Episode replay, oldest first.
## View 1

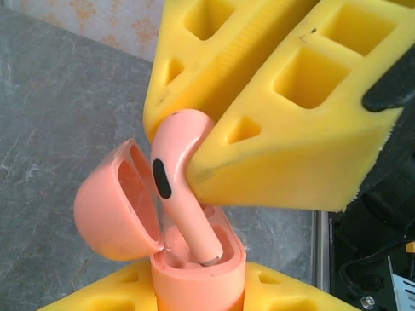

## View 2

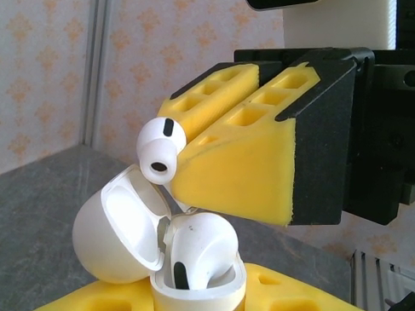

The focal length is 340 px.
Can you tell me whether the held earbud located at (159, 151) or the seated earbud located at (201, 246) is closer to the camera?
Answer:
The seated earbud
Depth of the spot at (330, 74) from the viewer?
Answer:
0.111 m
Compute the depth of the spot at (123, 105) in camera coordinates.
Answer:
0.857 m
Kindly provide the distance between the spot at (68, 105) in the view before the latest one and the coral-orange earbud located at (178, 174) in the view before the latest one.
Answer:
0.463 m
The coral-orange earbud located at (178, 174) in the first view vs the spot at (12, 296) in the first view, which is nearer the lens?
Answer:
The coral-orange earbud located at (178, 174) in the first view
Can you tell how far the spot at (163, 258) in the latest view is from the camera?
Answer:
0.073 m
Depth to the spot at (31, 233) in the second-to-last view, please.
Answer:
0.315 m
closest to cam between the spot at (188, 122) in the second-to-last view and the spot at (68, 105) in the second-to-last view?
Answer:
The spot at (188, 122) in the second-to-last view
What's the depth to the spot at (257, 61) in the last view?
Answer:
0.162 m
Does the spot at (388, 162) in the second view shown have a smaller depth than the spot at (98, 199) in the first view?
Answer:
No
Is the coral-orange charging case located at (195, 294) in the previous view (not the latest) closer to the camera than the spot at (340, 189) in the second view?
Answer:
Yes
